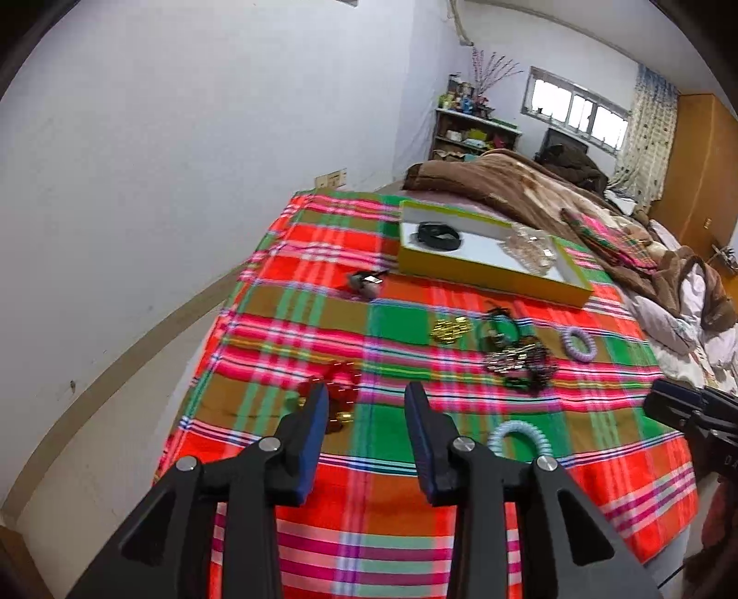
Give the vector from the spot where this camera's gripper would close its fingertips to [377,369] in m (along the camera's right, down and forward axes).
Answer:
(0.010, 0.007, 0.090)

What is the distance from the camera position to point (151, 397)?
25.65 inches

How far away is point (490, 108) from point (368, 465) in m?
2.848

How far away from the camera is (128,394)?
25.03 inches

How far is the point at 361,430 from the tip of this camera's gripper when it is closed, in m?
0.067

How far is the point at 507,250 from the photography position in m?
0.391

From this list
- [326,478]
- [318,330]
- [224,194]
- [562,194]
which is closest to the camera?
[326,478]

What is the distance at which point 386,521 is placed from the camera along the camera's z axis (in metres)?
0.137

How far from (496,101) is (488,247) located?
2.552 meters

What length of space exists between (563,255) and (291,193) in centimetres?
100.9

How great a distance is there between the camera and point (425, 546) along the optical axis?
12.5 centimetres

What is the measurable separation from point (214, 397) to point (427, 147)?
2.466 m

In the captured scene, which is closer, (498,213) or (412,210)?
(412,210)

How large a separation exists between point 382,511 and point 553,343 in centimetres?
24.4

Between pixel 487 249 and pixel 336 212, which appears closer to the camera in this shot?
pixel 487 249

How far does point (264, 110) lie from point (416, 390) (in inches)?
39.59

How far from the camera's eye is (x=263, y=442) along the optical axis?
77mm

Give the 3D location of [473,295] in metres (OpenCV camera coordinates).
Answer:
(0.122, -0.024, 0.301)

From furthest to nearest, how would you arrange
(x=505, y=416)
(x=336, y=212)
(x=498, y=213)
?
(x=498, y=213), (x=336, y=212), (x=505, y=416)

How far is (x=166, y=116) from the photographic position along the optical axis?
1.483 feet

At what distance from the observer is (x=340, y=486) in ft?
0.497

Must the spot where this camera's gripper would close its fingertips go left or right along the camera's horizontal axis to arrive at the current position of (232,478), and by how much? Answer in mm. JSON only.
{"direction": "left", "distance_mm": 36}

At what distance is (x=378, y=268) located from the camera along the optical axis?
1.034ft

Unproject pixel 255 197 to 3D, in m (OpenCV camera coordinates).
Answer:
(-0.392, -0.428, 0.906)

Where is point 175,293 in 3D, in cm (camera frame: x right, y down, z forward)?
(-60.9, -7.6, 76.4)

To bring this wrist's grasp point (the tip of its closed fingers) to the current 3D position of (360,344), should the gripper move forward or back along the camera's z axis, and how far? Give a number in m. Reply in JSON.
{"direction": "forward", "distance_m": 0.107}
